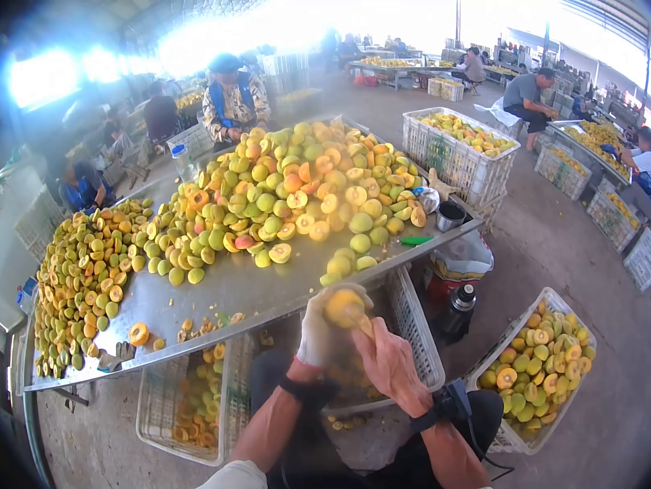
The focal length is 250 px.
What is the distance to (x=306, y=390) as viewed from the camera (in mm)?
358

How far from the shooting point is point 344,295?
1.235 ft

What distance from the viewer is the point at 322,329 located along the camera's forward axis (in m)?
0.363

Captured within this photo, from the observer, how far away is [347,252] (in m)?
0.698

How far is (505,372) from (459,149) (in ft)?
2.938

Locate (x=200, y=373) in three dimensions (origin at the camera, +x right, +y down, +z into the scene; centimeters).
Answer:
(-51.5, 51.6, 82.7)

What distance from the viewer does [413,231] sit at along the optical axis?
29.85 inches

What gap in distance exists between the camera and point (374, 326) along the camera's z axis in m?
0.364

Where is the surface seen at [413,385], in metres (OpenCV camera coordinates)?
(0.131, 0.215, 0.320)

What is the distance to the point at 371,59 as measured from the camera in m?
4.541

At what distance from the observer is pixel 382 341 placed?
0.345 metres

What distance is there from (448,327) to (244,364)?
757 millimetres

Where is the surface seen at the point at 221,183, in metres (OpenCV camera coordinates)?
(-0.370, -0.212, 0.808)

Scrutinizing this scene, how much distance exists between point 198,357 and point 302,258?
0.671m

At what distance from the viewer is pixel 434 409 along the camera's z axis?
28.6 centimetres
